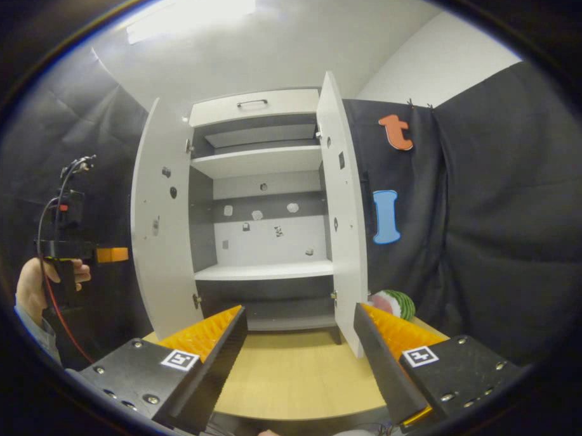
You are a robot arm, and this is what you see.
1. How far off is the surface at (438, 187) from whoever took this picture? [cm]
Roughly 92.8 cm.
2. ok so the surface at (439, 215) and the surface at (346, 294), which one is further away from the camera in this shot
The surface at (439, 215).
3. Taking 60 cm as the threshold, is the white two-door shoe cabinet seen at (263, 182) beyond it from the camera?
Yes.
4. Depth to the surface at (332, 328), please. [cm]
Roughly 72.1 cm.
